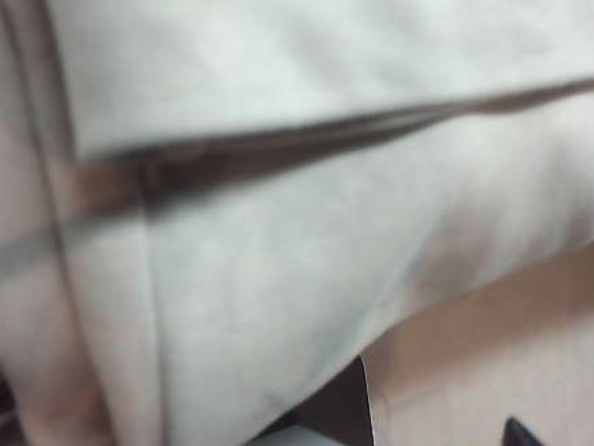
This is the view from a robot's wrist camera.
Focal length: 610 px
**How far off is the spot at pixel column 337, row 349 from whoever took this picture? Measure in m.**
0.104 m

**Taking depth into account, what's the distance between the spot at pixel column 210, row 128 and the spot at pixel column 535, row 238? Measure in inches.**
3.5 in

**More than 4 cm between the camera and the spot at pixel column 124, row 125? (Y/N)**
Y

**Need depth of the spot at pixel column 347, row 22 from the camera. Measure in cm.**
7.9 cm

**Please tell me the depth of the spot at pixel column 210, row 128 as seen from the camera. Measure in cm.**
6.4 cm

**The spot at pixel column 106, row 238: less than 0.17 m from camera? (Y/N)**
Y

